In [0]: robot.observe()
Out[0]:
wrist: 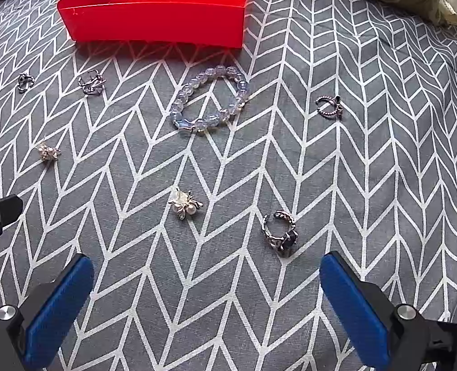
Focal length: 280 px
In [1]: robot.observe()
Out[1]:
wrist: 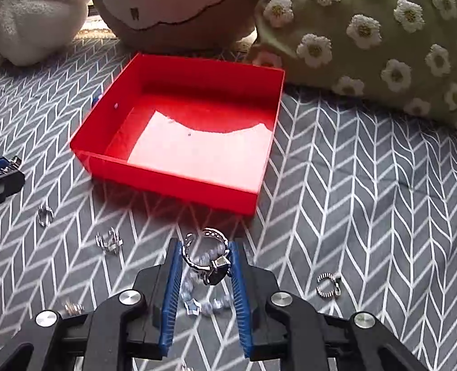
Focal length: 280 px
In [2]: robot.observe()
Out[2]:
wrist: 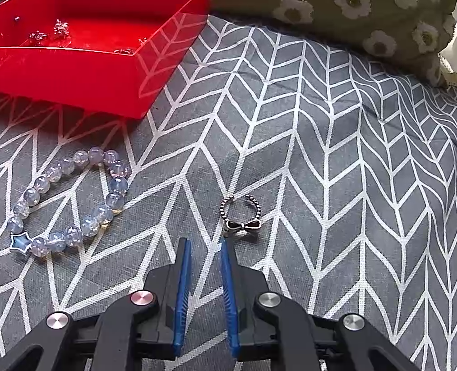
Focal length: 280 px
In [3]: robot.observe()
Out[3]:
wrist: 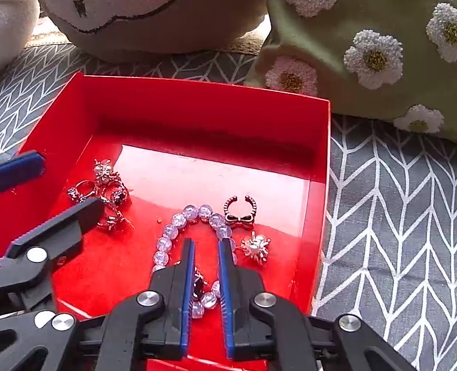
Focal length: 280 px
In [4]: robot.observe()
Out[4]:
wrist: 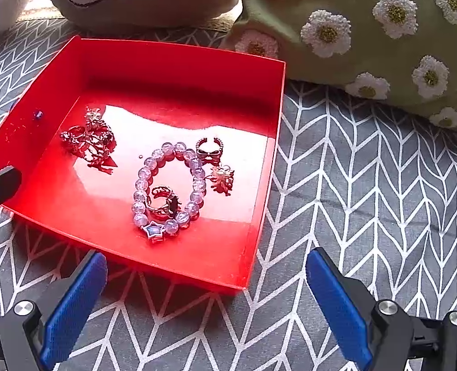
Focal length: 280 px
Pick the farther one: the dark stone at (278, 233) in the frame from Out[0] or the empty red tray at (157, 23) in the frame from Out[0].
My answer is the empty red tray.

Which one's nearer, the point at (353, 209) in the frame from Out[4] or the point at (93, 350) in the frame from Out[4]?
I'd say the point at (93, 350) in the frame from Out[4].

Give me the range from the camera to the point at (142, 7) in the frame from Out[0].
About 211 mm from the camera.

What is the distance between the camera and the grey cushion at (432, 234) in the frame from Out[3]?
Somewhere near 174 mm.

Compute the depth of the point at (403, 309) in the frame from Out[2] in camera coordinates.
That's 126 mm.

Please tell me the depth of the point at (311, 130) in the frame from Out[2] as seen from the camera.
Maybe 187 mm.

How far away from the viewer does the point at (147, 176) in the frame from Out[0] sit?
Its depth is about 195 mm.

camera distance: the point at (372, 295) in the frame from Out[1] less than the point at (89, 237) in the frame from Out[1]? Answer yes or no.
yes

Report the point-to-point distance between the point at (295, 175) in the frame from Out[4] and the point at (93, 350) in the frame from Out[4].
It's about 202 mm.

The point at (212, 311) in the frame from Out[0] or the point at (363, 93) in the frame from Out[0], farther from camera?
The point at (363, 93) in the frame from Out[0] is the farther one.

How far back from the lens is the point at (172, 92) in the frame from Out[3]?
197 mm.

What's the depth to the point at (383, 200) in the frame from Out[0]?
It's 193 mm away.

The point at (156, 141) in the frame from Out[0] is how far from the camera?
Looks like 206 mm.

